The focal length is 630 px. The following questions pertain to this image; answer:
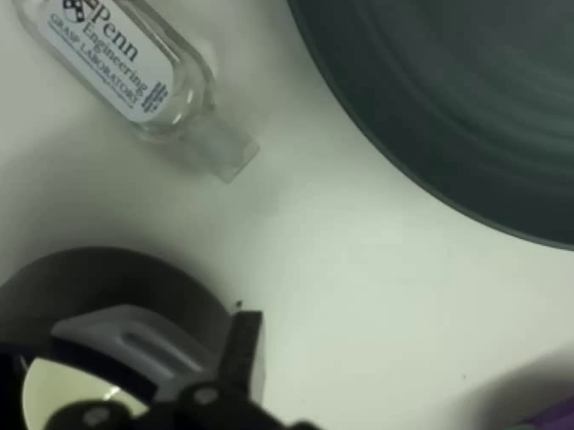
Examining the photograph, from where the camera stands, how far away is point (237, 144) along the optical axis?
0.725 feet

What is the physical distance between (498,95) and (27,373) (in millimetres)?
197

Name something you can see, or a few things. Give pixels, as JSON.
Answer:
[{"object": "clear bottle", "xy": [110, 46]}]

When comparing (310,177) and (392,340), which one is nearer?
(310,177)

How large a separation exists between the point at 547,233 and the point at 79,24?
174mm

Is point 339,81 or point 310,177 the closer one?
point 339,81

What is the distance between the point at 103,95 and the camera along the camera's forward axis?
219 millimetres

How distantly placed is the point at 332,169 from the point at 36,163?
113 mm

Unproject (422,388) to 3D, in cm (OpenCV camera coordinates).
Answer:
(6.0, 7.7, 27.2)

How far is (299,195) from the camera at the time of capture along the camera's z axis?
246 millimetres

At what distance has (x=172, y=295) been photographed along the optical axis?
21.9cm

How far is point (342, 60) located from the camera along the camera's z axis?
0.691ft

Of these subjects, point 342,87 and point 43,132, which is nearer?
point 342,87

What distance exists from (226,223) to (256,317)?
0.104 m

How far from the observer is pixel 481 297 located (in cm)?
25.7

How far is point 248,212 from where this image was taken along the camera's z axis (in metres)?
0.249

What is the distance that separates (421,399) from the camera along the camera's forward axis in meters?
0.273

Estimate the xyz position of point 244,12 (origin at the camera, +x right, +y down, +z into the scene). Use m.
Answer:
(-0.015, -0.071, 0.226)
